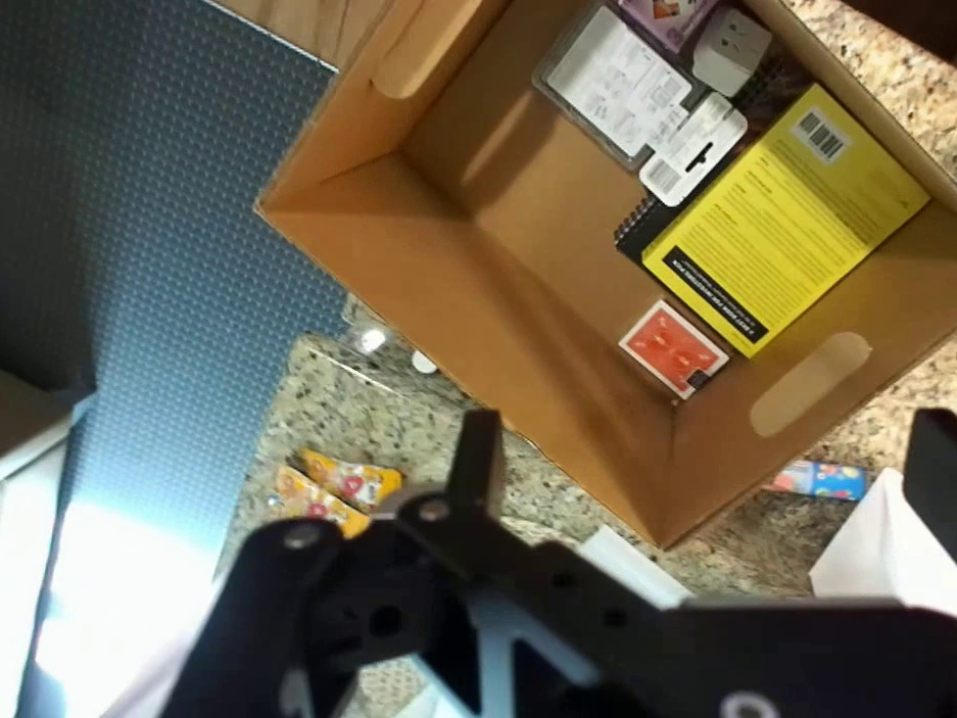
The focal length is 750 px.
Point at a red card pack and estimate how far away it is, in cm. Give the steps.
Location: (675, 349)
Endpoints: (637, 320), (707, 379)
Span in the image = √((707 − 637)² + (379 − 320)²) = 92 px
True span ≈ 9.2 cm
Distance = focal length × true span / span in the image = 750 × 9.2 / 92 = 75.0 cm
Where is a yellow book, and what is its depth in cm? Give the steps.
Location: (790, 220)
Endpoints: (725, 167), (837, 282)
Span in the image = √((837 − 725)² + (282 − 167)²) = 161 px
True span ≈ 14.3 cm
Distance = focal length × true span / span in the image = 750 × 14.3 / 161 = 66.6 cm
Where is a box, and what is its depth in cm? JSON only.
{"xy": [543, 357], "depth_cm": 65.2}
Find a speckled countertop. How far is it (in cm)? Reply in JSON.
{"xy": [320, 408], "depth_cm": 74.2}
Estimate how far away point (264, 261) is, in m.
1.76
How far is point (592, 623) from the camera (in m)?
0.08
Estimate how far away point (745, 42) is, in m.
0.60
